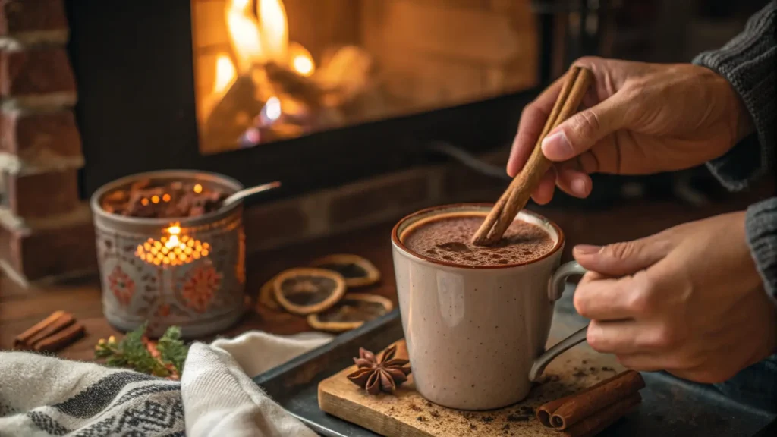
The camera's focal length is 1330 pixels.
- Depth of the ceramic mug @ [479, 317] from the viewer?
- 27.4 inches or so.
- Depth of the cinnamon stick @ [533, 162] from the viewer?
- 29.9 inches or so.
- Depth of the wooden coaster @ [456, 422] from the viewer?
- 28.0 inches or so.
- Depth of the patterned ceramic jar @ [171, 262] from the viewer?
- 34.0 inches or so.
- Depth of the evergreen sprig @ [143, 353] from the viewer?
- 32.1 inches or so.
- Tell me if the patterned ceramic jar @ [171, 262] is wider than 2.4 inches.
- yes
